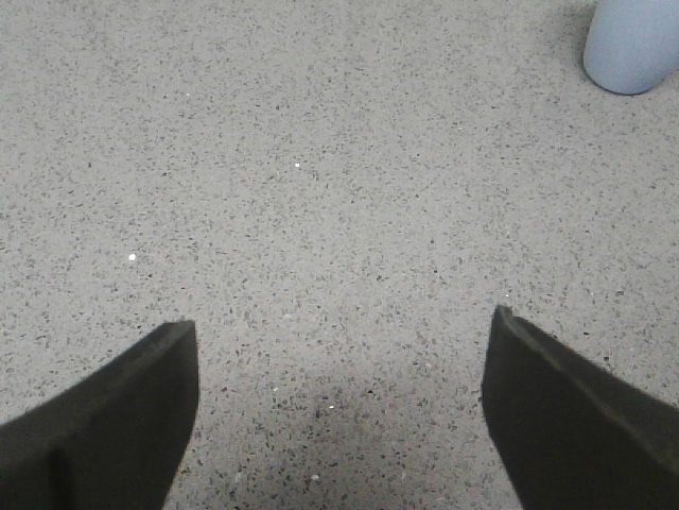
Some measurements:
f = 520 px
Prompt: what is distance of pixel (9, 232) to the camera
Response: Looking through the camera, pixel (9, 232) is about 31.3 cm away.

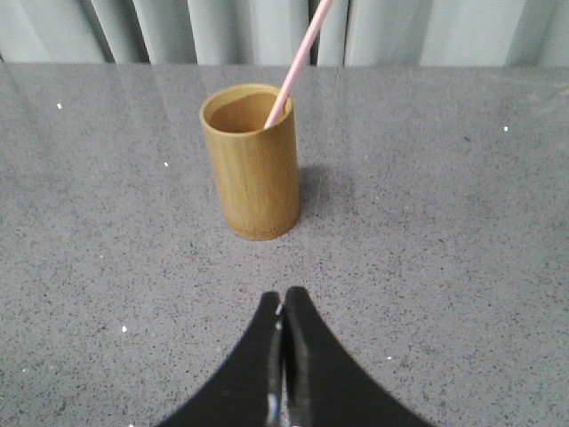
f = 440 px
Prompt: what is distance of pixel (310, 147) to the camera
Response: Looking through the camera, pixel (310, 147) is about 53.8 cm away.

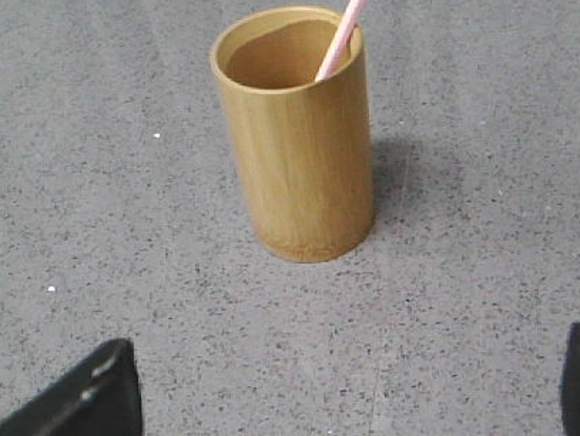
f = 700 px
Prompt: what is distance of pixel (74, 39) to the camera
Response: Looking through the camera, pixel (74, 39) is about 64.3 cm away.

